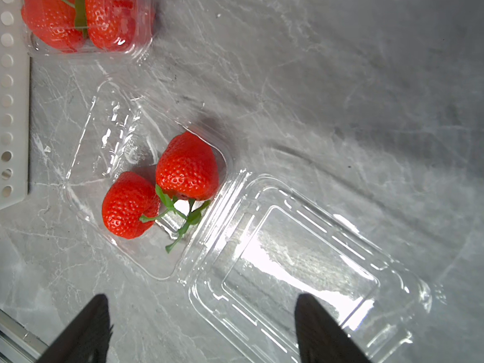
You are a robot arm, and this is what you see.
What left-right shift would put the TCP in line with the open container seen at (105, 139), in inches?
3.1 inches left

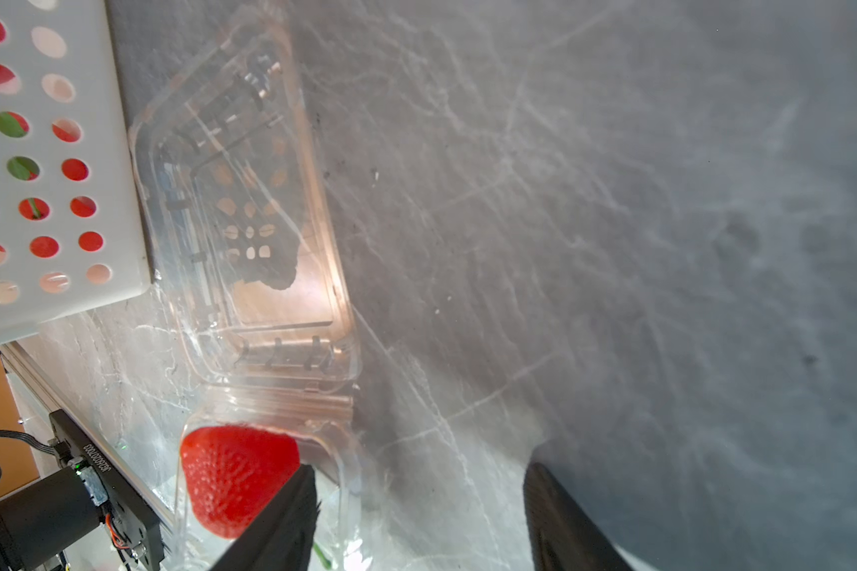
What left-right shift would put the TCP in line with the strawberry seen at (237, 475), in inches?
2.7 inches left

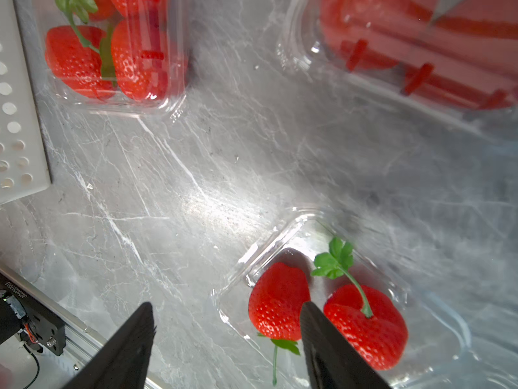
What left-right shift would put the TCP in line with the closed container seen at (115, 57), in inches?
2.4 inches left

